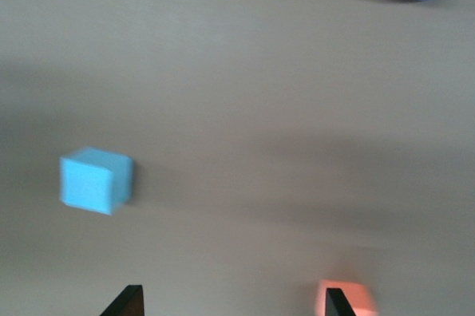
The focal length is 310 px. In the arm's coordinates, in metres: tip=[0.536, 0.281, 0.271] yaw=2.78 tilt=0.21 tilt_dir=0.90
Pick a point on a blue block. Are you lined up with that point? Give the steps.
Blue block: pixel (96, 175)
Spot straight below the gripper: (260, 162)
Error right in the image ≈ -0.195 m
Error up in the image ≈ -0.001 m
Image right, in the arm's axes = (cos(yaw), sin(yaw)) = (cos(2.78), sin(2.78)) = (-0.935, 0.354)
Image up, in the arm's axes = (-sin(yaw), cos(yaw)) = (-0.354, -0.935)
Move = error right * image right + error up * image up = -0.195 * (-0.935, 0.354) + (-0.001) * (-0.354, -0.935) = (0.183, -0.068) m
Goal = tip + move = (0.536, 0.281) + (0.183, -0.068) = (0.719, 0.213) m
Length of the move = sqrt(0.183^2 + (-0.068)^2) = 0.195 m
Lined up (within 0.02 m)? 0.195 >= 0.02, so no
